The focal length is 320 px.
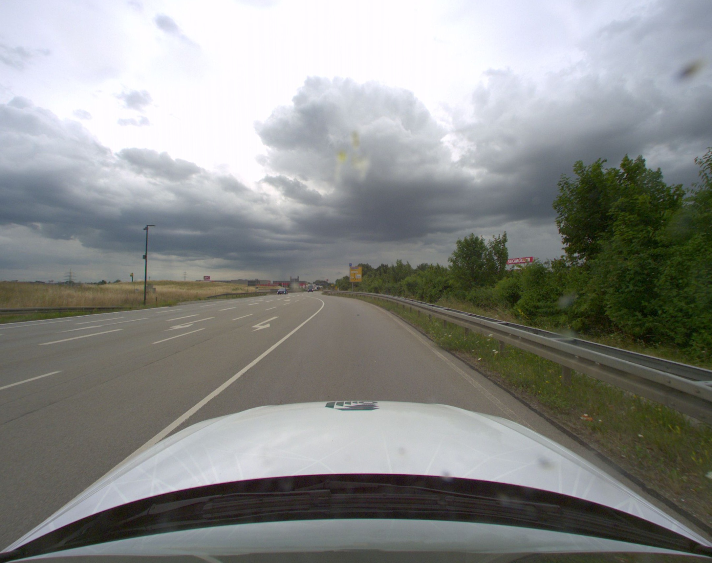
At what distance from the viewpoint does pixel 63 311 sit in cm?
1842

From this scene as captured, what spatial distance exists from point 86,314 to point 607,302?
2611 centimetres

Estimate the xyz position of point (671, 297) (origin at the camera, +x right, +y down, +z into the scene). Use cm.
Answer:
(696, 36, 725)

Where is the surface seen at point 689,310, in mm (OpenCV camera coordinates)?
(6794, 580, 6704)

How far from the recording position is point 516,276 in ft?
48.9

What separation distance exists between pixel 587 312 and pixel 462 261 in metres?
13.5

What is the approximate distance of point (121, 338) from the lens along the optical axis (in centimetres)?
969

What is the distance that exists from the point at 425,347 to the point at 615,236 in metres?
6.74

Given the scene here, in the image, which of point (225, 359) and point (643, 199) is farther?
point (643, 199)

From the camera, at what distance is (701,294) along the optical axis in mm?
6673

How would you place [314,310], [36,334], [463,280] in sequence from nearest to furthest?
[36,334]
[314,310]
[463,280]

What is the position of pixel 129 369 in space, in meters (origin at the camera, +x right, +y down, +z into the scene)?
(-4.29, 1.65, 5.89)

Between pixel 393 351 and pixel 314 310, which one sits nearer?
pixel 393 351

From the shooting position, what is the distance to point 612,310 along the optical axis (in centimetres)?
866

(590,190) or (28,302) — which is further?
(28,302)

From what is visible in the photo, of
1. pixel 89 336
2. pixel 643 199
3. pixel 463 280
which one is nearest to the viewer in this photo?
pixel 643 199

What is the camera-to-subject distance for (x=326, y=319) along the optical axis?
1417 centimetres

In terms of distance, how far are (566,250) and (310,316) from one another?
11.2m

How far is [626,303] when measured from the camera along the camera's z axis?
8415mm

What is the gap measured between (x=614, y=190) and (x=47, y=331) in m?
20.4

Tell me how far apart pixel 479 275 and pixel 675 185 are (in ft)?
42.6

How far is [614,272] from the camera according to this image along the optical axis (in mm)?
8577

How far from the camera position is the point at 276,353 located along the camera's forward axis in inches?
284
